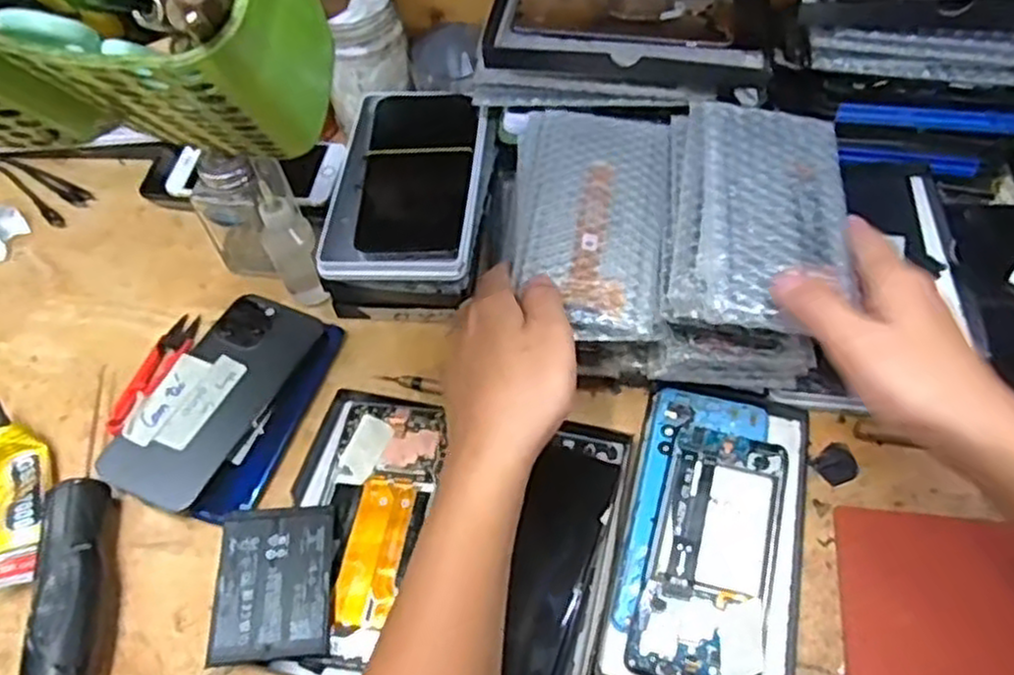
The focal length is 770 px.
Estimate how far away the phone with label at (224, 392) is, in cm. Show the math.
Opposite edges: (290, 306), (129, 496)
Real size ≈ 17.0 cm
Size in the image = √((290 - 129)² + (496 - 306)²) = 249 px
Distance from the camera = focal length · real size / size in the image = 770 · 17.0 / 249 = 52.6 cm
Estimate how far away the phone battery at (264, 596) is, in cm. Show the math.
Opposite edges: (271, 509), (271, 663)
Real size ≈ 8.9 cm
Size in the image = 663 - 509 = 154 px
Distance from the camera = focal length · real size / size in the image = 770 · 8.9 / 154 = 44.5 cm
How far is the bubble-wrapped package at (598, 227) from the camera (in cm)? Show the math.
Opposite edges: (587, 113), (587, 342)
Real size ≈ 14.8 cm
Size in the image = 342 - 113 = 229 px
Distance from the camera = focal length · real size / size in the image = 770 · 14.8 / 229 = 49.8 cm
